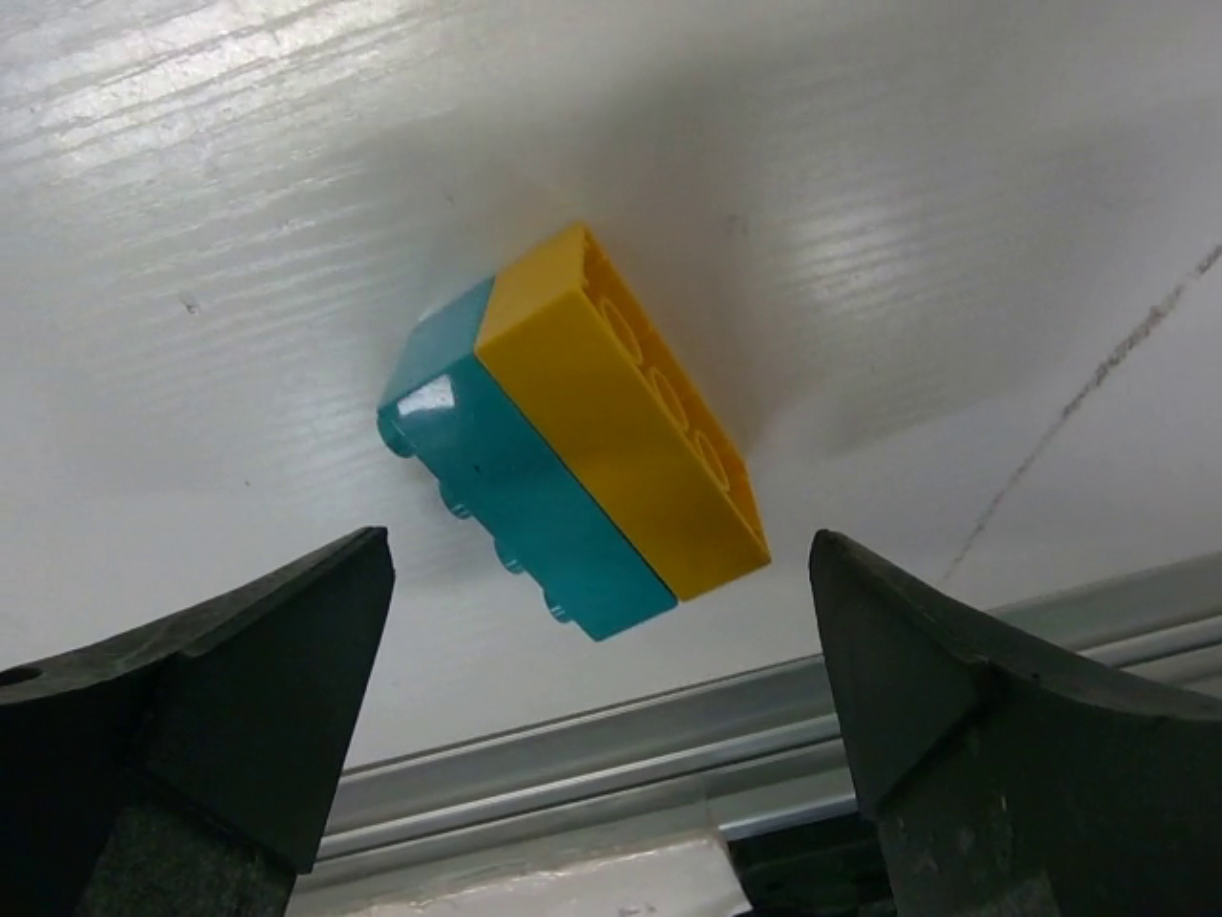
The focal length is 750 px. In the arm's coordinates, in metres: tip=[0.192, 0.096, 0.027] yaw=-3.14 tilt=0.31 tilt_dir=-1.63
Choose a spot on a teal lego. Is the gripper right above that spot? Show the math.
Teal lego: at (447, 415)
Spot straight below the gripper: (598, 549)
Error right in the image ≈ -0.022 m
Error up in the image ≈ 0.038 m
Image right, in the arm's axes = (cos(yaw), sin(yaw)) = (cos(-3.14), sin(-3.14)) = (-1.000, -0.002)
Image up, in the arm's axes = (-sin(yaw), cos(yaw)) = (0.002, -1.000)
Move = error right × image right + error up × image up = -0.022 × (-1.000, -0.002) + 0.038 × (0.002, -1.000) = (0.022, -0.038) m
New position = tip + move = (0.192, 0.096) + (0.022, -0.038) = (0.214, 0.058) m
Length of the move = √(0.022² + (-0.038)²) = 0.044 m
Lined up (within 0.02 m)? 0.044 ≥ 0.02, so no
